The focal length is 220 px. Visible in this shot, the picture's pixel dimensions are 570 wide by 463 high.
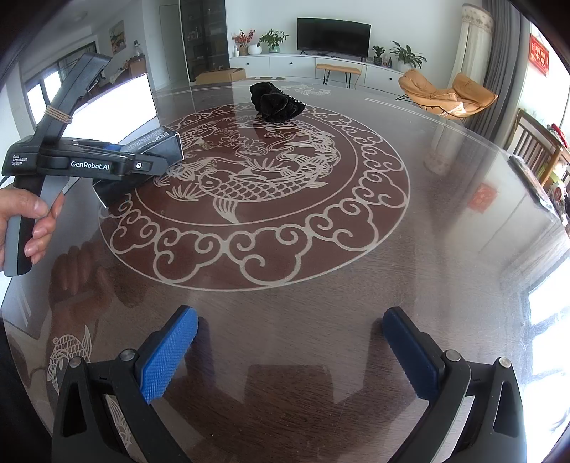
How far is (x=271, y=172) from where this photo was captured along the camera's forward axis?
0.183 metres

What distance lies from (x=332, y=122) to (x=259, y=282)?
237 millimetres

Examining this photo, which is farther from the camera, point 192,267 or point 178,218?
point 178,218

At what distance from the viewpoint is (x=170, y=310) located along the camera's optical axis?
11.1 cm

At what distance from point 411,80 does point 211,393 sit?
7.426 feet

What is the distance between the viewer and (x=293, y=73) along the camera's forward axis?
2.109 m

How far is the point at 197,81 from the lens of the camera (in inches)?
85.78

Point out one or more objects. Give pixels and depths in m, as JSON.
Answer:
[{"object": "box", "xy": [153, 146], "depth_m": 0.172}, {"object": "round dark glossy table", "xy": [428, 249], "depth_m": 0.135}]

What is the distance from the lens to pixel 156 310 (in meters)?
0.110

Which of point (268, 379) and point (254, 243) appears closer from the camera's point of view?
point (268, 379)

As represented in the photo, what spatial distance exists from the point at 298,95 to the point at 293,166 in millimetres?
248

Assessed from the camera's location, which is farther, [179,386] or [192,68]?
[192,68]

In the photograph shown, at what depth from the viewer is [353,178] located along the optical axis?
179 mm

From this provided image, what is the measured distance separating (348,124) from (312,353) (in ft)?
0.897

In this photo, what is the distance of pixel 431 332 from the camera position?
10.1 cm

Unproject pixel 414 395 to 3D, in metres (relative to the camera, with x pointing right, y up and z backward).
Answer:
(0.066, -0.079, -0.081)

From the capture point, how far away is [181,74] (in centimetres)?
270.9

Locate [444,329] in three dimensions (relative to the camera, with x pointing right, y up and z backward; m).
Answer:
(0.093, -0.051, -0.101)
